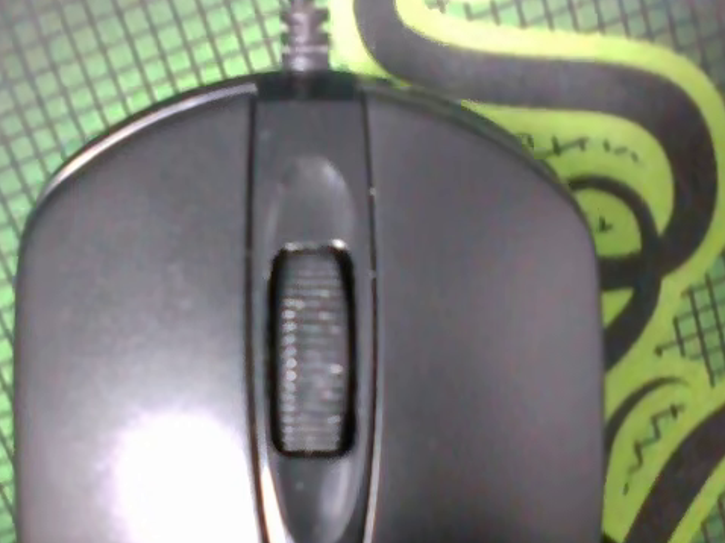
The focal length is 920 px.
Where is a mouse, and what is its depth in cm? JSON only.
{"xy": [307, 367], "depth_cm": 9.0}
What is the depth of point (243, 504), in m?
0.088
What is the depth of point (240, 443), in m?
0.089
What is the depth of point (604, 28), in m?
0.131
